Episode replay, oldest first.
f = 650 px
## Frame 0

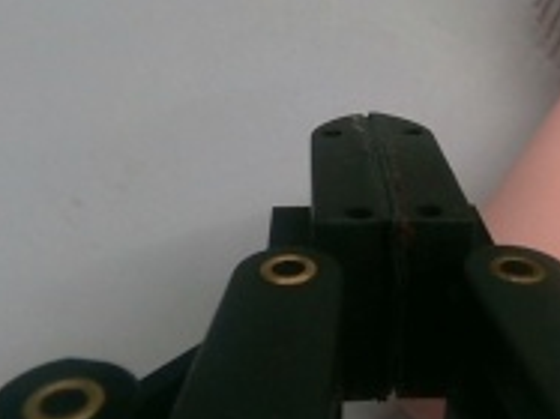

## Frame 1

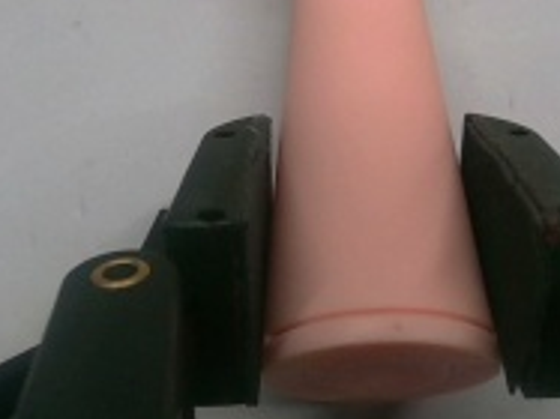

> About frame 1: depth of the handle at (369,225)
Roughly 8.2 cm
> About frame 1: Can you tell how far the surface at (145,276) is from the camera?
Roughly 7.3 cm
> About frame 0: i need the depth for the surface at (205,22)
Roughly 17.6 cm
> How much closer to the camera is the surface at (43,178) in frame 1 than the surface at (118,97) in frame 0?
3.5 cm
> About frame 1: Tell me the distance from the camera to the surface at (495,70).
Roughly 13.0 cm
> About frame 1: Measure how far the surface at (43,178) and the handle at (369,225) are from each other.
Roughly 6.9 cm
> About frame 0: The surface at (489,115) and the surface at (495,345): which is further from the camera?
The surface at (489,115)
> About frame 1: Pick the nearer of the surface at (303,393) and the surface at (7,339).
The surface at (303,393)
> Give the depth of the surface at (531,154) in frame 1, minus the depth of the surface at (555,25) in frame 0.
-9.0 cm
